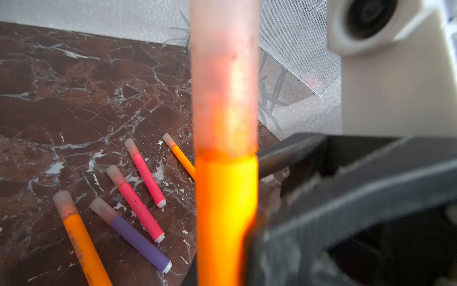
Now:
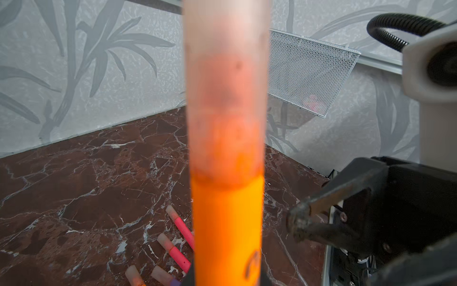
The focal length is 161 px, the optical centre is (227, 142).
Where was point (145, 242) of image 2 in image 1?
[90, 170]
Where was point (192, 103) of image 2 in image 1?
moved
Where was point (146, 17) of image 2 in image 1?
out of view
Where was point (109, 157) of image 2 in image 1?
[59, 64]
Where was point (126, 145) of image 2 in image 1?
[86, 59]
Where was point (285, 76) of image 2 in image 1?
[291, 44]
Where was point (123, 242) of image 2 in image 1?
[59, 163]
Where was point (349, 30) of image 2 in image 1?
hidden
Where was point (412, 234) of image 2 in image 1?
moved
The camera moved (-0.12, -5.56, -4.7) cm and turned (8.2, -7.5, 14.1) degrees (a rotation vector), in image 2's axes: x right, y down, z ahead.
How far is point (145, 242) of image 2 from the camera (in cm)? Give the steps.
In image 1: (90, 170)
Lens distortion: small, but non-square pixels can throw off triangulation
Depth by eye ≈ 30.8 cm
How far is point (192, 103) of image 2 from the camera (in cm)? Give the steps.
In image 1: it moved, so can't triangulate
Depth by eye ≈ 4.0 cm
